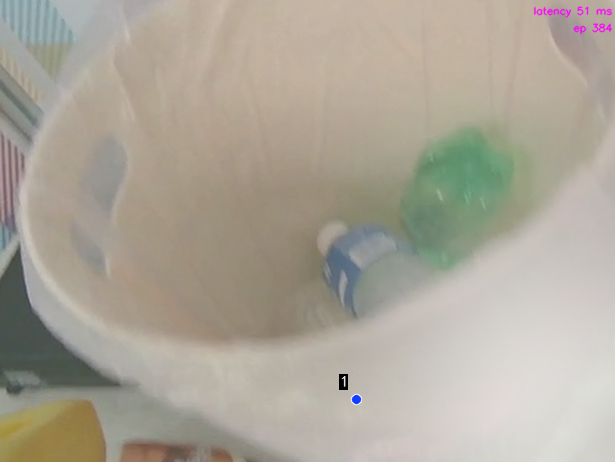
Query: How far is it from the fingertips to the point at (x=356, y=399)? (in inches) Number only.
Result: 2.9
